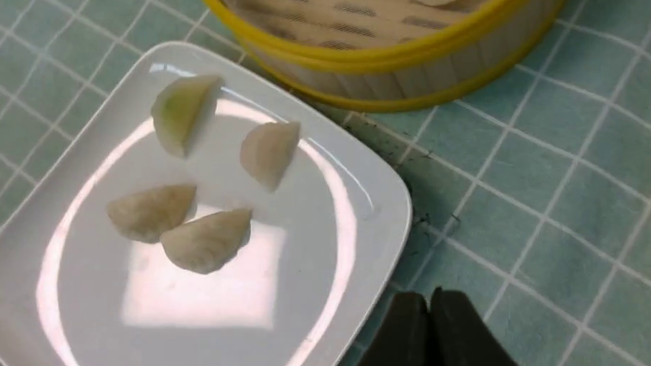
To drag the whitish dumpling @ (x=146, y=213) away from the centre of the photo, which way should it be pulled, right or left?

Left.

Reading the photo right to left like a line of Arabic text, do you come to the whitish dumpling before or after the photo's centre?

After.

